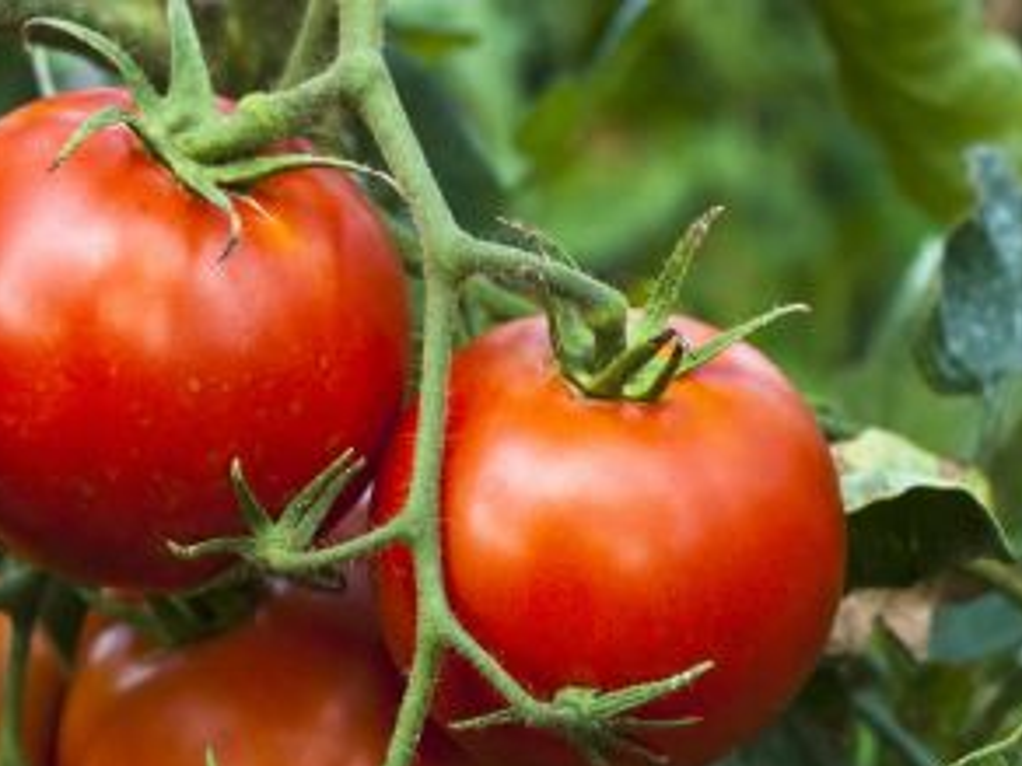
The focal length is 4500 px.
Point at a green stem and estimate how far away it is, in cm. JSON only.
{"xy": [5, 757], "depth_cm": 64.8}
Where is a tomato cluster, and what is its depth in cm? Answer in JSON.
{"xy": [292, 701], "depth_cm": 63.2}
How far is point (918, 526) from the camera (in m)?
0.647
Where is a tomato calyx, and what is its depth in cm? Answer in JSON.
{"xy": [645, 334], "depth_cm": 57.8}
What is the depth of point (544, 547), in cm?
57.2
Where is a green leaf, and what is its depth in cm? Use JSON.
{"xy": [1016, 288], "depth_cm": 73.7}
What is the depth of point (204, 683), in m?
0.637
